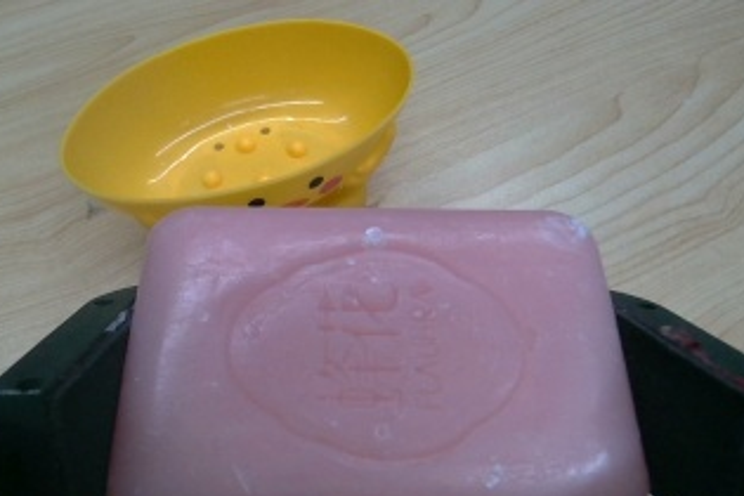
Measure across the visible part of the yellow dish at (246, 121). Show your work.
Actual size ≈ 11.8 cm
Edges: (67, 135), (401, 105)
Size in the image = √((401 - 67)² + (135 - 105)²) = 335 px
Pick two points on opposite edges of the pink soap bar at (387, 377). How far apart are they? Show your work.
Actual size ≈ 7.4 cm
Edges: (127, 376), (625, 379)
Size in the image = √((625 - 127)² + (379 - 376)²) = 498 px
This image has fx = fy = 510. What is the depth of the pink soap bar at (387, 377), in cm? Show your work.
Distance = focal length × actual size / size in the image = 510 × 7.4 / 498 = 7.6 cm
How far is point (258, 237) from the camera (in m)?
0.082
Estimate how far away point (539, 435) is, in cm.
7.1
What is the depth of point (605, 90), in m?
0.257
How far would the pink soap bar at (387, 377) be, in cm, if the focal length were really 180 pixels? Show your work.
Distance = focal length × actual size / size in the image = 180 × 7.4 / 498 = 2.7 cm
